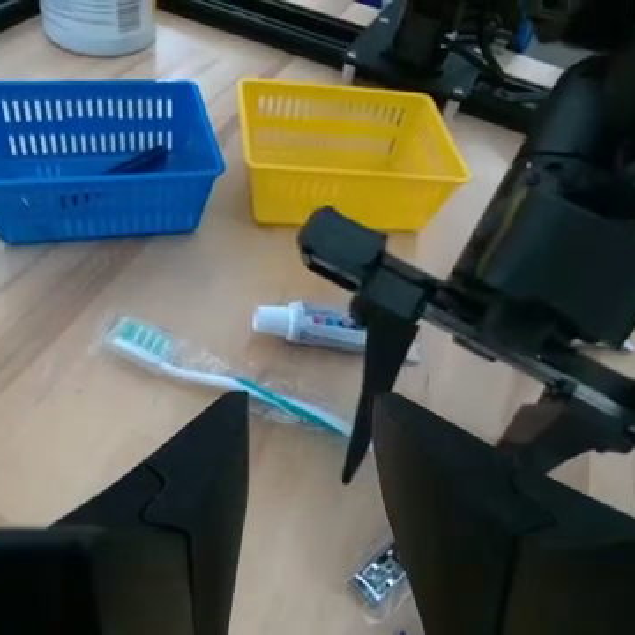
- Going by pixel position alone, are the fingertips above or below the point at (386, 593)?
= Above
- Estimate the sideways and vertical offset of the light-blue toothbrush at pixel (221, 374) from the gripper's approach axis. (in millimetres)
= left by 34 / down by 80
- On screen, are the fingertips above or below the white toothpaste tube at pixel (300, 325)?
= Below
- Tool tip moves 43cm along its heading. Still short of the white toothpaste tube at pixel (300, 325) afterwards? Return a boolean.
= False
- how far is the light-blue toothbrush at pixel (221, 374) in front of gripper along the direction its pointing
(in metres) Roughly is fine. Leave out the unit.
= 0.19
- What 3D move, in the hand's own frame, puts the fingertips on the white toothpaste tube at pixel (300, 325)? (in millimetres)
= right by 11 / down by 58 / forward by 210
